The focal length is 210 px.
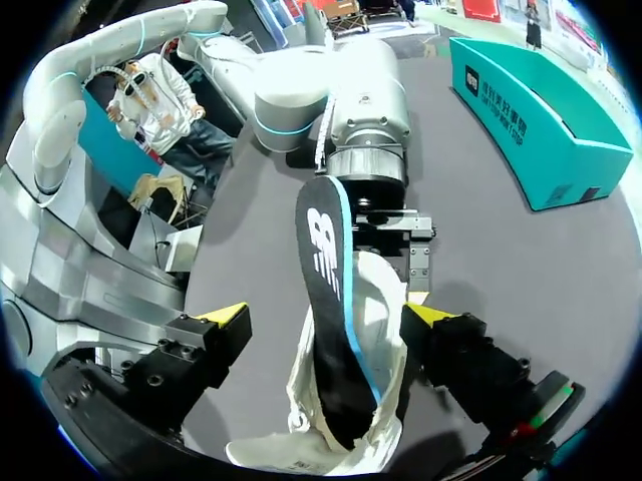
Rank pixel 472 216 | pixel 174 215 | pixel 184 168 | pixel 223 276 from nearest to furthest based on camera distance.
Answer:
pixel 472 216, pixel 223 276, pixel 184 168, pixel 174 215

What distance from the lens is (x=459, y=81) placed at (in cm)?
30.8

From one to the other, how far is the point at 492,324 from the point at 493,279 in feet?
0.178

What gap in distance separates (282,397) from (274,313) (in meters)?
0.123

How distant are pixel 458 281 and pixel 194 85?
211.2 cm

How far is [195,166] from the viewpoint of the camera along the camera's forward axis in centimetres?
125.7

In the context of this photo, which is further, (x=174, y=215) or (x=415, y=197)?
(x=174, y=215)

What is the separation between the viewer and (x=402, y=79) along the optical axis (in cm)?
44.4

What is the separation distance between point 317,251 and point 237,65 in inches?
14.39

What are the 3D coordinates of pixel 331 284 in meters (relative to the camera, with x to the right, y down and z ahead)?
(0.004, 0.033, 0.130)

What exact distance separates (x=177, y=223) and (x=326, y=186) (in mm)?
1976

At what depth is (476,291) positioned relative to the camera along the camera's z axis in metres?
0.193

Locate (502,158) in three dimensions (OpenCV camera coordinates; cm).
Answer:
(29.3, -11.9, 24.7)

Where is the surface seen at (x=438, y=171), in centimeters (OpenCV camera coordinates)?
(17.3, -9.0, 28.3)

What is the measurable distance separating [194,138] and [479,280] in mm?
1511

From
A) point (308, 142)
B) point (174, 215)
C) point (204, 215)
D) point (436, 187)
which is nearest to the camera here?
point (436, 187)

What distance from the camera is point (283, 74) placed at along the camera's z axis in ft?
0.693

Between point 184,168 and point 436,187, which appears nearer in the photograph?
point 436,187

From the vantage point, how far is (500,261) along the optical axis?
19.4 cm

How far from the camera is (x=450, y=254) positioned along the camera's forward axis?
0.744 feet

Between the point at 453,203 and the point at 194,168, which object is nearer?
the point at 453,203

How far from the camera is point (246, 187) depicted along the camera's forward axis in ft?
1.416

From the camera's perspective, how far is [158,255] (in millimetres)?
847
